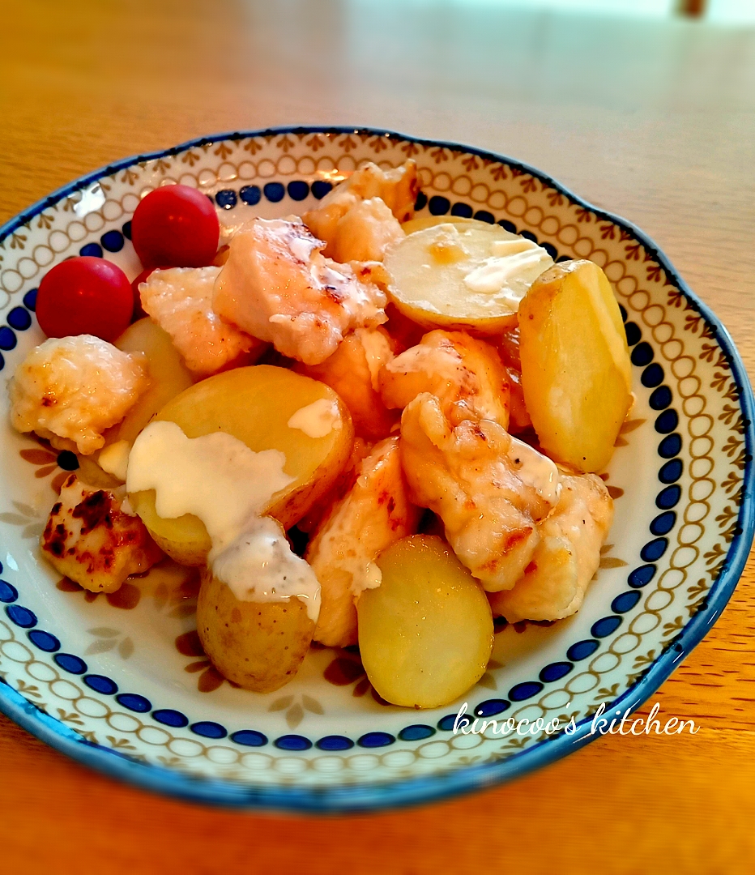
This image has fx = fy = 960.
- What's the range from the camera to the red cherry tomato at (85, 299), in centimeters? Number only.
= 26.6
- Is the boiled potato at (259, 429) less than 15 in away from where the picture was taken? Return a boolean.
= True
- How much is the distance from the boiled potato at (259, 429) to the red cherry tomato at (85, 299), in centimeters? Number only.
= 7.5
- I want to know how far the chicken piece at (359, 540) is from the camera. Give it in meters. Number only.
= 0.221
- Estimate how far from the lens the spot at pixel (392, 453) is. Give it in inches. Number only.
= 9.1
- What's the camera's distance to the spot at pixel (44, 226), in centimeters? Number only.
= 28.1
